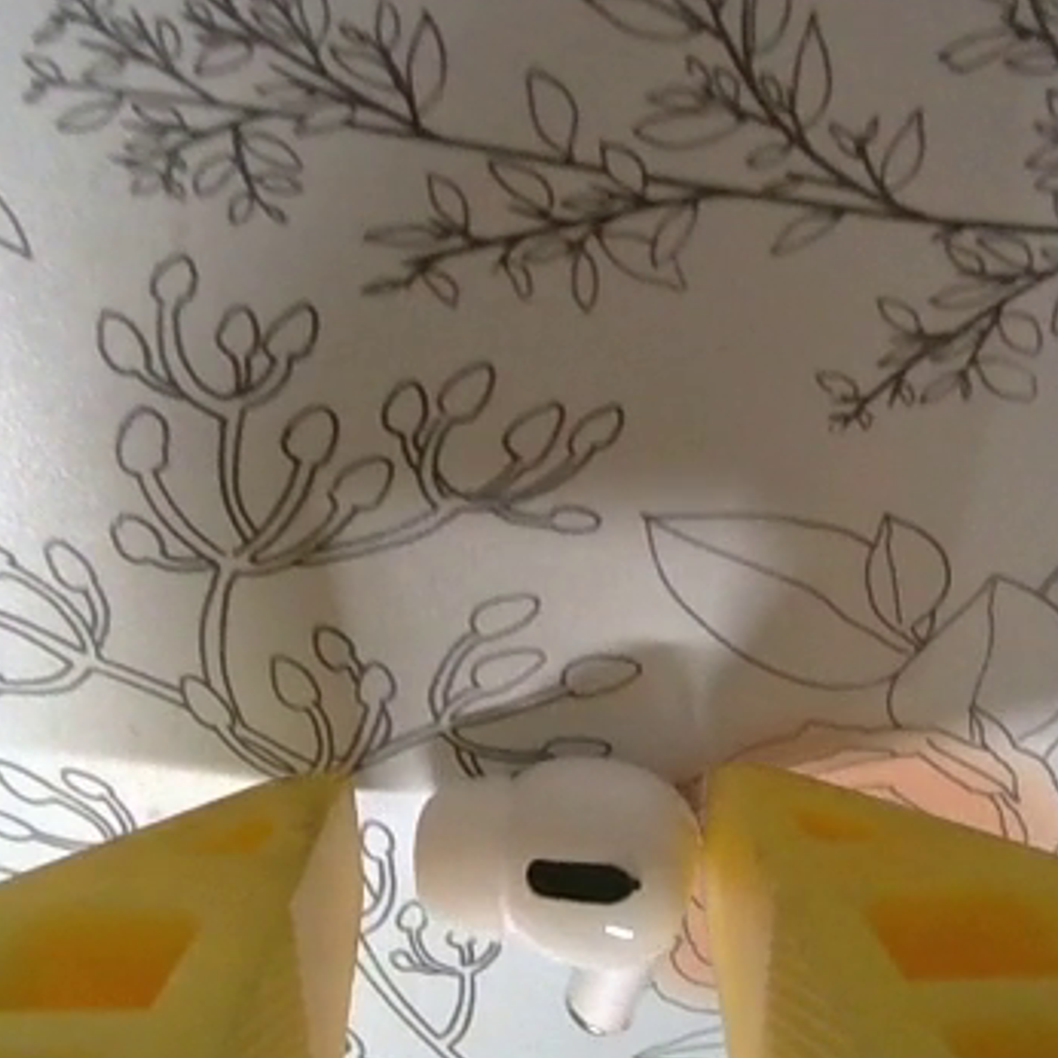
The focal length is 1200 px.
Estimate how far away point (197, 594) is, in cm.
8.8
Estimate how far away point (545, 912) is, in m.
0.096
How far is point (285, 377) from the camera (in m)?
0.079
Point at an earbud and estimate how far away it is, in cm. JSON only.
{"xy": [567, 857], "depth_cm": 9.6}
